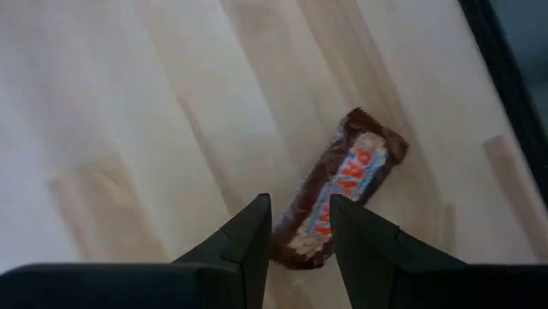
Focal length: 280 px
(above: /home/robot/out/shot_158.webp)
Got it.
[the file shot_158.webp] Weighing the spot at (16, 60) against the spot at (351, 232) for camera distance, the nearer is the spot at (351, 232).
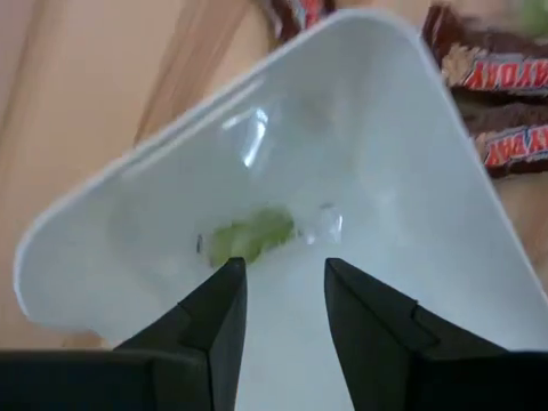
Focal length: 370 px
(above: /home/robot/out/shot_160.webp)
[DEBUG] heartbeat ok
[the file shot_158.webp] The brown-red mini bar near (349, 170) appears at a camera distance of 14.7 cm.
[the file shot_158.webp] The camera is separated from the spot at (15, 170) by 15.2 cm.
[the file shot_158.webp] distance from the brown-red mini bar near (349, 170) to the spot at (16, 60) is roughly 19.3 cm
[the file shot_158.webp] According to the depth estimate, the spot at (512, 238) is 17.9 cm from the camera.
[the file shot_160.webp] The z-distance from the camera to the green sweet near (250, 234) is 18.5 cm.
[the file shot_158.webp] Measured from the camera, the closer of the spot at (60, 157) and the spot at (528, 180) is the spot at (60, 157).
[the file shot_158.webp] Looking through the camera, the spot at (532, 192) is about 18.0 cm away.
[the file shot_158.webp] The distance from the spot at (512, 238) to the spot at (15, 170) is 30.3 cm.
